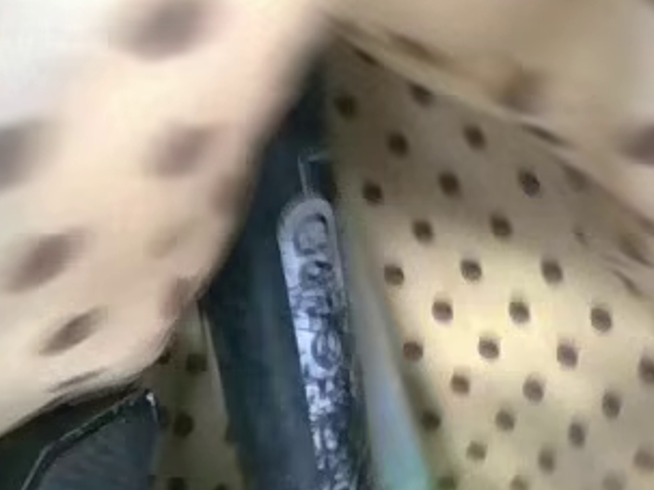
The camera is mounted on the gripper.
**Question:** I need to know: is pixel (503,380) over 8.1 centimeters from the camera? Write 1 for yes and 0 for no.
**Answer:** 1

**Question:** Please report the distance between the lens and pixel (430,318). Reply in plain English.
**Answer:** It's about 12.9 centimeters away.

**Question:** Which is further off, pixel (102,316) or pixel (609,404)? Reply in plain English.
**Answer:** Pixel (609,404) is deeper.

**Question:** Camera distance of pixel (598,409)? Reply in plain English.
**Answer:** 12.0 centimeters.

**Question:** From this vantage point, how far off is pixel (581,365)? Reply in plain English.
**Answer:** Estimated at 12.1 centimeters.

